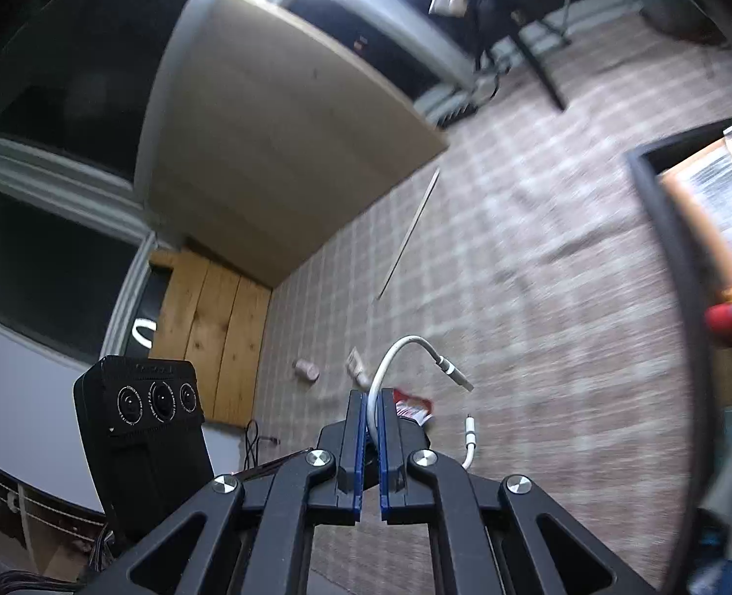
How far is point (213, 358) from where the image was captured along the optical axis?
2.062ft

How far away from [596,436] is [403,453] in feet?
0.511

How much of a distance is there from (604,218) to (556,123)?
13.8cm

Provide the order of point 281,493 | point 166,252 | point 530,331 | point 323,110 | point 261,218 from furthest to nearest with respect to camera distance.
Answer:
point 166,252, point 261,218, point 323,110, point 530,331, point 281,493

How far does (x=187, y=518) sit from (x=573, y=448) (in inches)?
8.33

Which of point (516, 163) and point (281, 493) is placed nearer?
point (281, 493)

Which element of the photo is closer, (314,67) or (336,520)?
(336,520)

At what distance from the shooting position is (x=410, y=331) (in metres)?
0.316

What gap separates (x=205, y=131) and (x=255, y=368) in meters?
0.525

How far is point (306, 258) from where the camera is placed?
63.3cm

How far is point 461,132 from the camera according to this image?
36.1cm

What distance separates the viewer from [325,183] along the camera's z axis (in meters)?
0.467

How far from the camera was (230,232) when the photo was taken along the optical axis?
2.000 feet

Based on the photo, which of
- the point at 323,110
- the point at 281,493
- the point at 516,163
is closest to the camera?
the point at 281,493

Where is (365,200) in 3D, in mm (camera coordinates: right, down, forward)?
(-2, -160, 482)

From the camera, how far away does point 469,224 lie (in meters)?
0.299

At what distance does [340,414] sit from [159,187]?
0.596 m

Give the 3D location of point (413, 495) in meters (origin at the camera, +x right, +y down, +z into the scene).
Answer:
(0.012, 0.050, 0.064)

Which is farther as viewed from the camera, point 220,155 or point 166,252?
point 166,252

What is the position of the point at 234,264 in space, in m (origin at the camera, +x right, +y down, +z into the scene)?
(-0.328, -0.087, 0.701)

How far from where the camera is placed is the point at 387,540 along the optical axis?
0.226 meters

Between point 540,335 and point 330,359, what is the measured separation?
0.297 meters

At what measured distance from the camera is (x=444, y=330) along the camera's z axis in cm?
28.0
